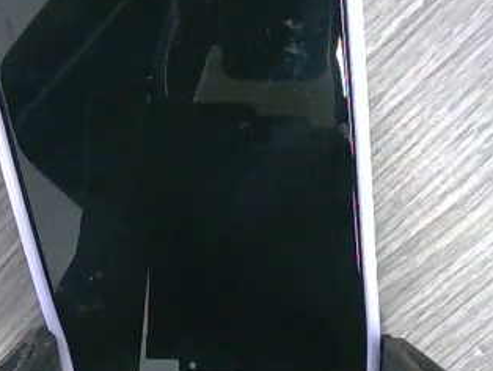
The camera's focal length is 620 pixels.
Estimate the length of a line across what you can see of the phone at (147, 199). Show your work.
Actual size ~ 7.7 cm
Edge pixels: (13, 208), (369, 186)
Apparent size = sqrt((369 - 13)**2 + (208 - 186)**2) = 357 px
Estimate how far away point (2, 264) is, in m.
0.146
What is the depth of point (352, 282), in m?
0.140
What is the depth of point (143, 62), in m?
0.121
